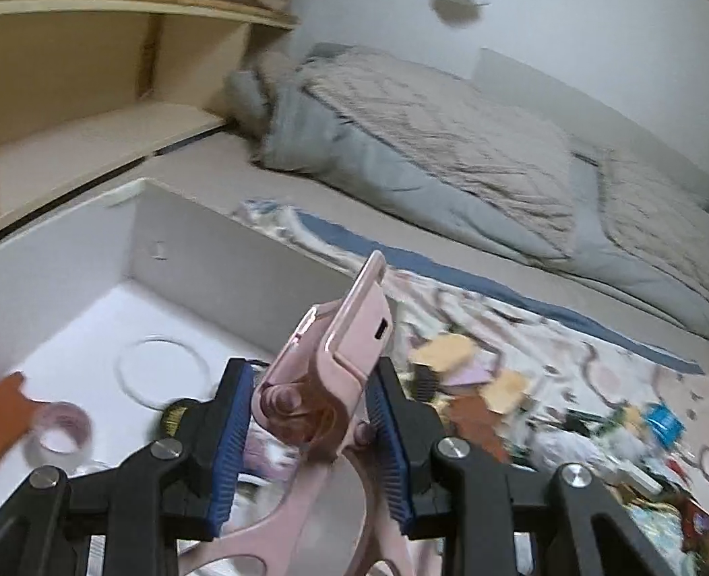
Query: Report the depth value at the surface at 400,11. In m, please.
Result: 1.002 m
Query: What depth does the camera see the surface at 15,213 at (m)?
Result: 0.379 m
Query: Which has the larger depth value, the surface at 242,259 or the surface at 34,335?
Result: The surface at 242,259
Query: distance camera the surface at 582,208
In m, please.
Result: 0.918 m
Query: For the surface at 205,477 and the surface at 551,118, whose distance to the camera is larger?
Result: The surface at 551,118
